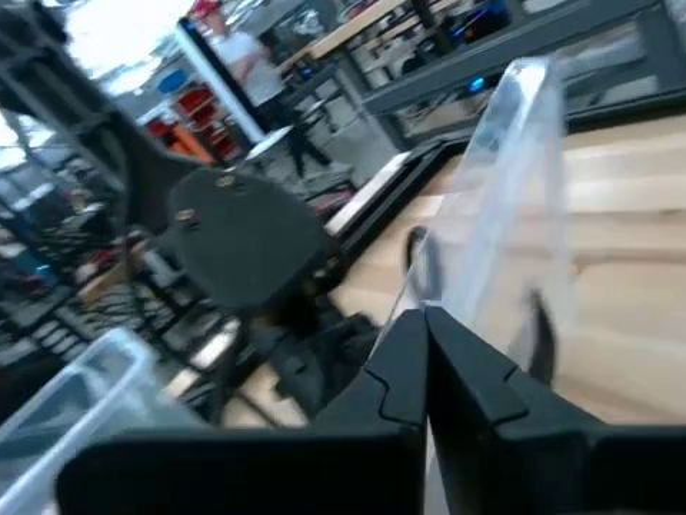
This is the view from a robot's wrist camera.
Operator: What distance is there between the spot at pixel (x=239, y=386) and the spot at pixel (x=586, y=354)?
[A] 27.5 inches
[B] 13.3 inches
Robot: [B] 13.3 inches
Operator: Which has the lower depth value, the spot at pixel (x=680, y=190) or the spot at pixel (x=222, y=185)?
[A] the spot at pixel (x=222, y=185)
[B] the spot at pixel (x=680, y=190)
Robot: [A] the spot at pixel (x=222, y=185)
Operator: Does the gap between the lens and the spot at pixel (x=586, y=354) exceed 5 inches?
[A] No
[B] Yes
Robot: [B] Yes
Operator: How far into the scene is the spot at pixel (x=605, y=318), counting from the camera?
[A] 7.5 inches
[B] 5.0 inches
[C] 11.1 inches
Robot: [C] 11.1 inches
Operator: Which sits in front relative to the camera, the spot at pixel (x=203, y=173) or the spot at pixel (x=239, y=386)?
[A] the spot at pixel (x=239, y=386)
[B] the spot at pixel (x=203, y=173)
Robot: [B] the spot at pixel (x=203, y=173)
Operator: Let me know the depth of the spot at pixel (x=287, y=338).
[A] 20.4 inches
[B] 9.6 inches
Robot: [B] 9.6 inches
